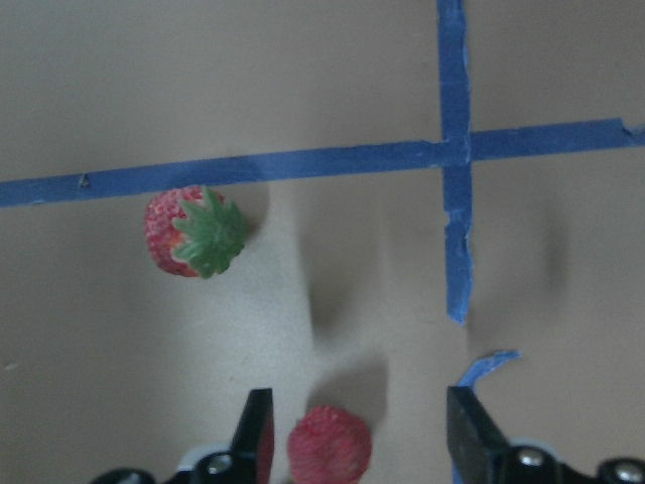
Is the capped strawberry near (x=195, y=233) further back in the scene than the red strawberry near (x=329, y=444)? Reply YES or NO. NO.
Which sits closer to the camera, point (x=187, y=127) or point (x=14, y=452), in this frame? point (x=187, y=127)
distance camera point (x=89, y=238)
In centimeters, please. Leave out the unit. 18.2
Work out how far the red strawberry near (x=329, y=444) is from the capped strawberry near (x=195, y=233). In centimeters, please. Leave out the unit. 9.2
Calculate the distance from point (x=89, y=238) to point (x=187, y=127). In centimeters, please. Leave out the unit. 6.0
